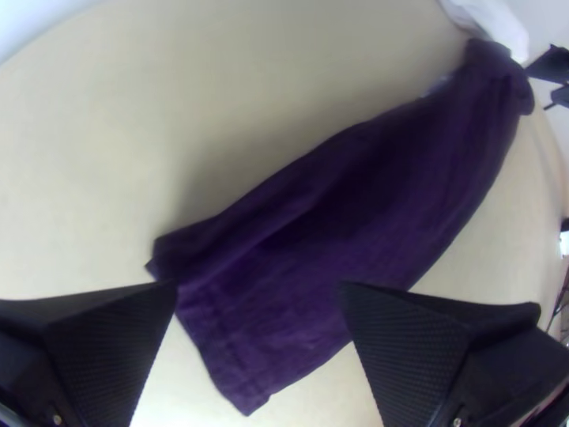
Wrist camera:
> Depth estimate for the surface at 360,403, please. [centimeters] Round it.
19
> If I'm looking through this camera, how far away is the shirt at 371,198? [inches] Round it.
7
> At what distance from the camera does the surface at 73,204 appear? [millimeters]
161
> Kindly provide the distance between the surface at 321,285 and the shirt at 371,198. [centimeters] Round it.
6
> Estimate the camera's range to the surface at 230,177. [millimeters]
196
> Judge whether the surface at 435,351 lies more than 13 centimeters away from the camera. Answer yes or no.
No
